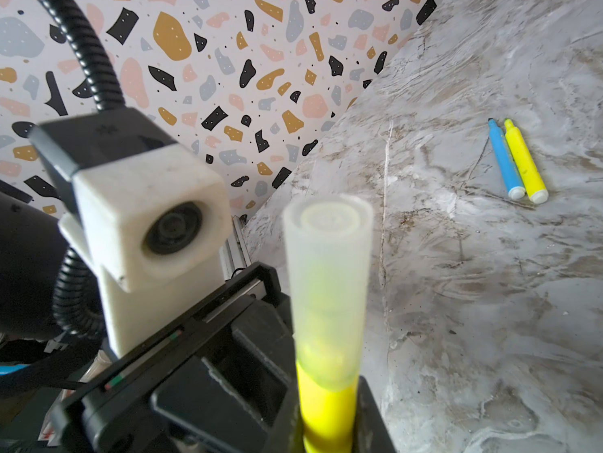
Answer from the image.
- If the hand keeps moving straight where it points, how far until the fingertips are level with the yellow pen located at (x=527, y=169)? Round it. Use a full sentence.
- Depth-wise, along the approach, the yellow pen located at (x=527, y=169) lies in front of the fingers by 0.22 meters.
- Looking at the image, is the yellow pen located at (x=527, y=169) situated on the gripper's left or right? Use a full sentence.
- With the gripper as reference, the yellow pen located at (x=527, y=169) sits to the right.
